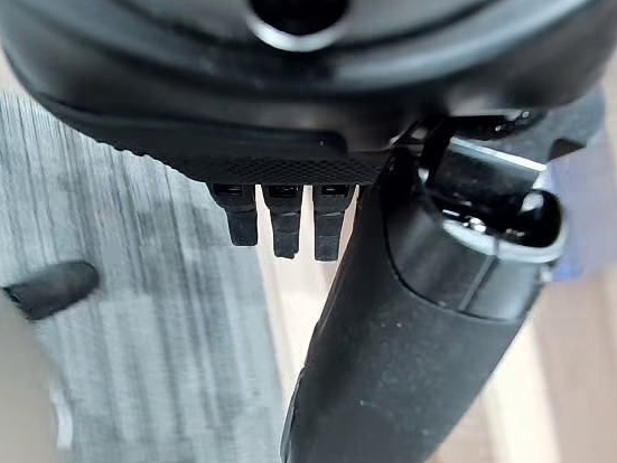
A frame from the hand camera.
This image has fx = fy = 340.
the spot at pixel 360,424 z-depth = 69 mm
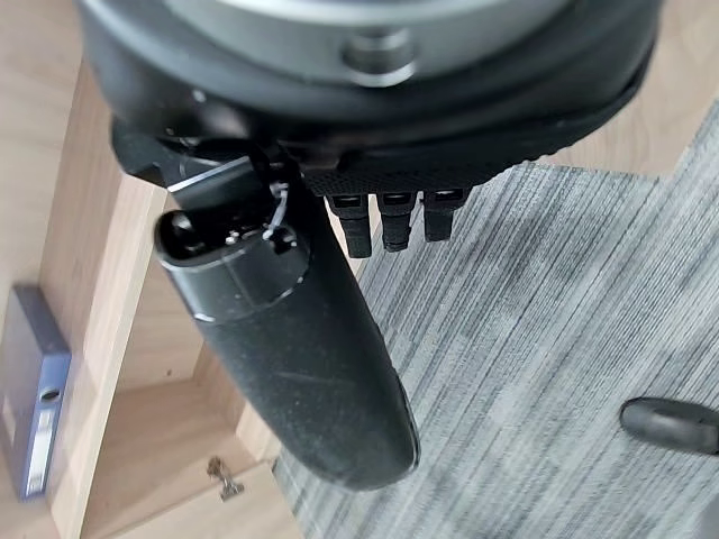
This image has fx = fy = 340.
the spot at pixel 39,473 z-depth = 517 mm
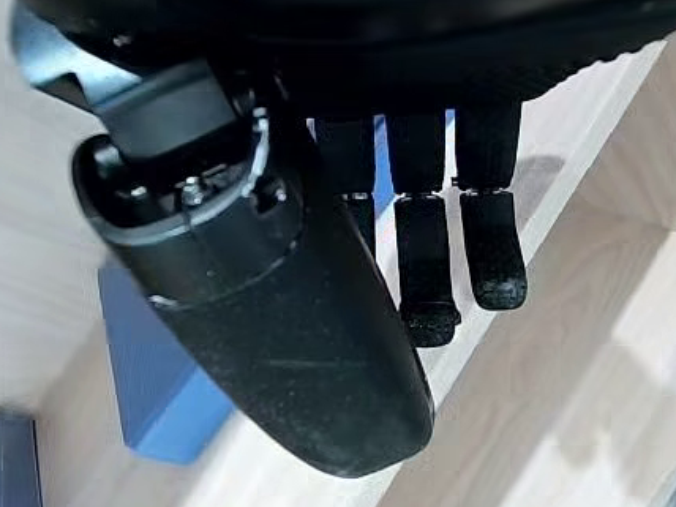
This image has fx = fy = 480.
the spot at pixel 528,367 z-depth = 495 mm
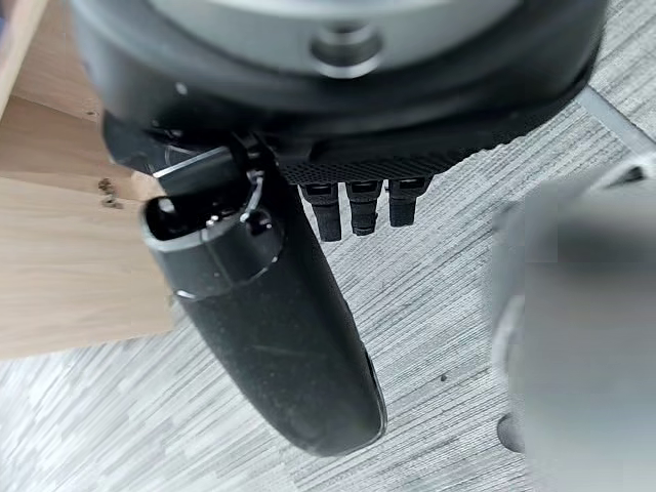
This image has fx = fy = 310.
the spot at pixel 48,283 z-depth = 694 mm
